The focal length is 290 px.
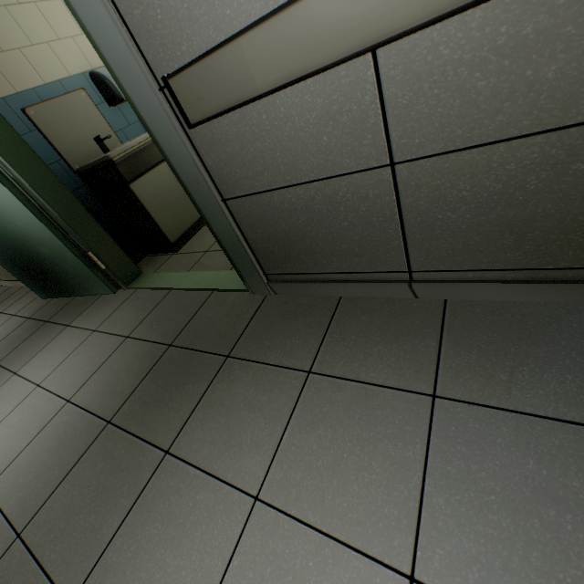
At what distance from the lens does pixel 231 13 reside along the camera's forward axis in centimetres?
89

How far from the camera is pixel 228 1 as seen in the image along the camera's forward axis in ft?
2.85

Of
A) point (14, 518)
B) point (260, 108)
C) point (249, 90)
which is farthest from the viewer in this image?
point (14, 518)

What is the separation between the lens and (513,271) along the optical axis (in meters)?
1.11

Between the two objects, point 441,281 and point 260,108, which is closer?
point 260,108

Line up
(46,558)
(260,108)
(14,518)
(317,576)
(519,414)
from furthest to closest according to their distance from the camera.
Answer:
(14,518) > (46,558) > (260,108) > (519,414) > (317,576)

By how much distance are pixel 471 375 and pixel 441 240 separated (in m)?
0.51

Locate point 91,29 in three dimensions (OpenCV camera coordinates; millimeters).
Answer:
(-733, -960, 1068)

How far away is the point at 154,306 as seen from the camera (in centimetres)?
230

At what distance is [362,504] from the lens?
88 centimetres

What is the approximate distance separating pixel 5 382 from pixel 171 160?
2355 millimetres

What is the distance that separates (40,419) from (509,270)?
8.54ft

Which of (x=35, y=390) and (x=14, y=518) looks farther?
(x=35, y=390)

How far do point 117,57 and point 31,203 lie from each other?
1704 millimetres

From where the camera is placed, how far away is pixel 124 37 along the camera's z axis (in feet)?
3.43

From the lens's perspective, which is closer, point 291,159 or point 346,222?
point 291,159

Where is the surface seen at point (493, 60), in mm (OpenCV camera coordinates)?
(506, -582, 735)

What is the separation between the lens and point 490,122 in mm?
823

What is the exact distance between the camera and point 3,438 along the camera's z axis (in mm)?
1783

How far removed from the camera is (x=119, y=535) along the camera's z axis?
1083 mm

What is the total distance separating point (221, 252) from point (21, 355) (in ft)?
6.47

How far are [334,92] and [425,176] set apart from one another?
1.33 ft

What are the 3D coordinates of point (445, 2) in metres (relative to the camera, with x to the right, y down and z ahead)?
(0.35, -0.66, 0.67)
